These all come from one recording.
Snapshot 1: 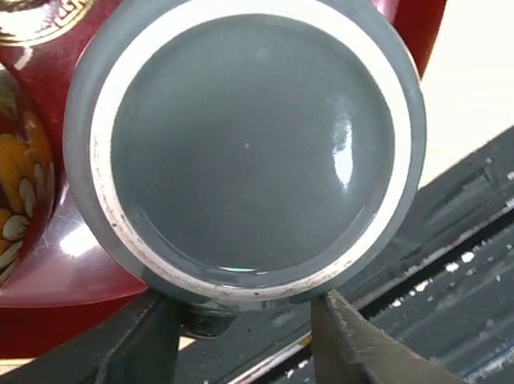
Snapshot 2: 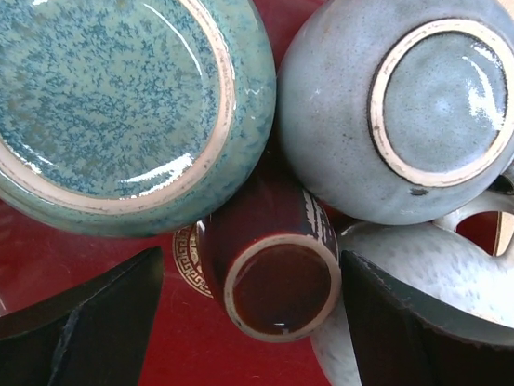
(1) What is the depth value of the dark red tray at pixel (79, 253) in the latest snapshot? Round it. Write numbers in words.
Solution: eight inches
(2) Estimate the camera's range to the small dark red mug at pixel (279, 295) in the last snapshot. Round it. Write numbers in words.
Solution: five inches
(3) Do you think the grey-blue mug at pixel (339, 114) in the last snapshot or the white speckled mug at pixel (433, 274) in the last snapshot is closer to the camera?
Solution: the grey-blue mug
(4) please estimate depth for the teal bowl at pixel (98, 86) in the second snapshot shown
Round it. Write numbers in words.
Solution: four inches
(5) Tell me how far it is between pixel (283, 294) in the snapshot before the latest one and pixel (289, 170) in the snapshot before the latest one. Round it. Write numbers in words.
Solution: one inch
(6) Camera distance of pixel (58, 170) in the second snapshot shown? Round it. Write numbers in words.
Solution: four inches
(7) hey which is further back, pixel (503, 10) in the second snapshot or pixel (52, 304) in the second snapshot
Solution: pixel (503, 10) in the second snapshot
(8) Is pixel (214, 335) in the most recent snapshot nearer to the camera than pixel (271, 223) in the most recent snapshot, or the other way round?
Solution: pixel (271, 223) in the most recent snapshot
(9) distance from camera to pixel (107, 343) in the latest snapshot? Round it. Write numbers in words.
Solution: four inches
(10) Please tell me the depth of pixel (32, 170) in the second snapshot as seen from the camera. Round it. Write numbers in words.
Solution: four inches
